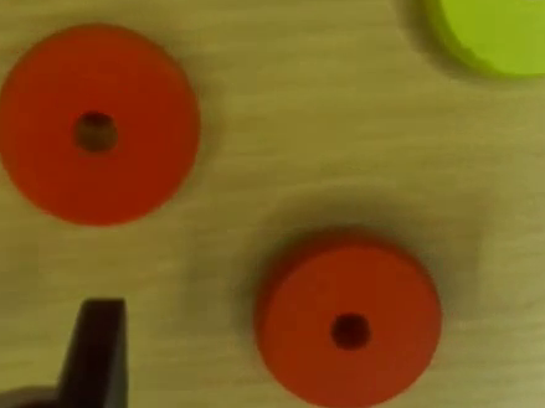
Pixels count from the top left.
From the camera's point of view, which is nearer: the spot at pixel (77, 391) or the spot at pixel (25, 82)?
spot at pixel (77, 391)
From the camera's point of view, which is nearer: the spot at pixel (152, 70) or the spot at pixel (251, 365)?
spot at pixel (152, 70)
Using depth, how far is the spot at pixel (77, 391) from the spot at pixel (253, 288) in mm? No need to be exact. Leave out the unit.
68
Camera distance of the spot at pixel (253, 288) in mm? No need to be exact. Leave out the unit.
187
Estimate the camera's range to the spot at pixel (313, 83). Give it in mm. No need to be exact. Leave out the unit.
176
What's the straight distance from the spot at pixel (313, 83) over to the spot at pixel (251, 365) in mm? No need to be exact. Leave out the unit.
60
